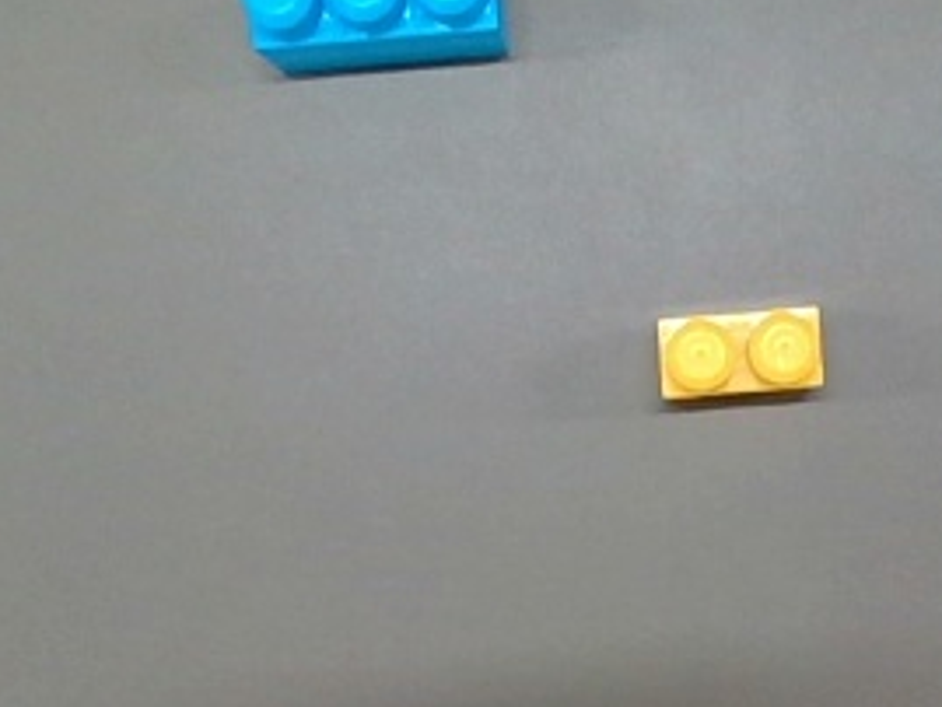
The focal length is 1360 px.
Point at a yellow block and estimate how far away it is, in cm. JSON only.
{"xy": [716, 355], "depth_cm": 52.1}
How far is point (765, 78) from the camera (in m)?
0.547
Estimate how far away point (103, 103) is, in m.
0.554
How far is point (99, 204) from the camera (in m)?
0.560
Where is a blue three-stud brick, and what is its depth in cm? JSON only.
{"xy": [372, 5], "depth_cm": 50.0}
